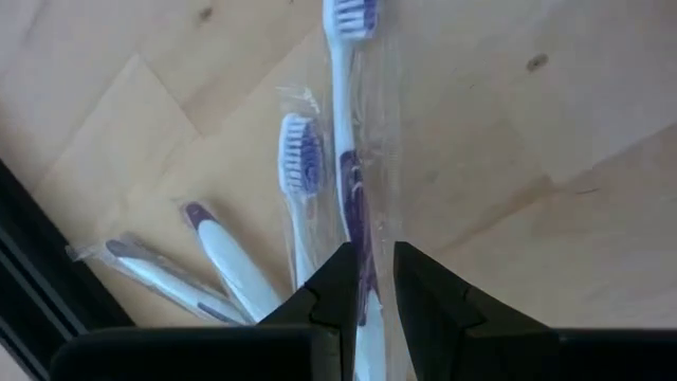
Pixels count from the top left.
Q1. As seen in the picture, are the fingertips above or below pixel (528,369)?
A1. above

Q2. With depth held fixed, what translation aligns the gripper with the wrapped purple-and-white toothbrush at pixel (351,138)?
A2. left 7 mm, up 33 mm

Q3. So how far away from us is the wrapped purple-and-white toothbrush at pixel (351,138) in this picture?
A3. 120 mm

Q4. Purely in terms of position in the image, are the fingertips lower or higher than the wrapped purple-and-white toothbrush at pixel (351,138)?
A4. lower

